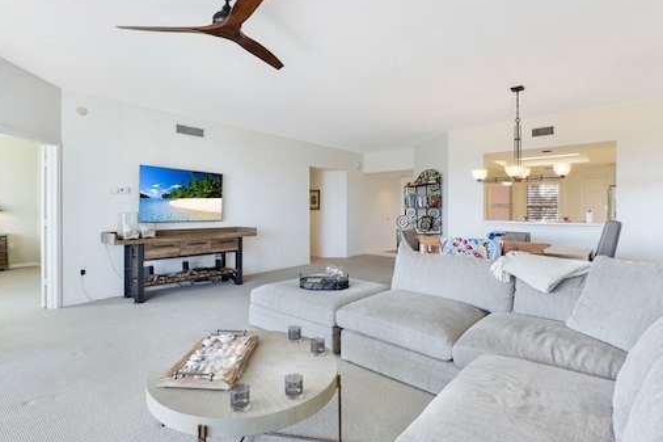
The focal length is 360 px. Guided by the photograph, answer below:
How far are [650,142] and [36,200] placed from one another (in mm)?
10359

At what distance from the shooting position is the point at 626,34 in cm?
304

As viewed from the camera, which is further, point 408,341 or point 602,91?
point 602,91

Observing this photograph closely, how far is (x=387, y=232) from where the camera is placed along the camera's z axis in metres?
9.97

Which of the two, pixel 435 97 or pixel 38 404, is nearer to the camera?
pixel 38 404

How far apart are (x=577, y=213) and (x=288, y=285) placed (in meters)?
9.07

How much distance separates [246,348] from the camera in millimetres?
1905

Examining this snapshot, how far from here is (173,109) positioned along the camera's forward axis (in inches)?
196

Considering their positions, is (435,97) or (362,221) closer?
(435,97)

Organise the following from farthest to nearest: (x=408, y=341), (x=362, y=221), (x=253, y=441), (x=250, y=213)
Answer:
1. (x=362, y=221)
2. (x=250, y=213)
3. (x=408, y=341)
4. (x=253, y=441)

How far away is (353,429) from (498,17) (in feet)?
9.69

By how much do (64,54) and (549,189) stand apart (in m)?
10.8

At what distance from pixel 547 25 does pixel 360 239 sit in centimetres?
650

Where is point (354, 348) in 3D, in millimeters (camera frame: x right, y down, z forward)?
(157, 927, 2673)

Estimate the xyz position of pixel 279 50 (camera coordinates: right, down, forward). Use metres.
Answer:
(-0.48, -1.55, 3.18)

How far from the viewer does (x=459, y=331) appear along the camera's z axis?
7.61 ft

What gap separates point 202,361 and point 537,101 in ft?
16.9

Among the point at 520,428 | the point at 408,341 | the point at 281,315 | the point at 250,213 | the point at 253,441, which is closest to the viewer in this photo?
the point at 520,428

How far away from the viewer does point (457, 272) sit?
2.89 metres

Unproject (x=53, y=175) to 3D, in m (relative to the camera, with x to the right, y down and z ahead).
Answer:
(-3.28, -0.54, 3.96)

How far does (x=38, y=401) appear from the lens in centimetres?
209

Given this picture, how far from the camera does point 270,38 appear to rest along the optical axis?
9.68 ft

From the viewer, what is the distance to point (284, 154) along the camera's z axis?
272 inches
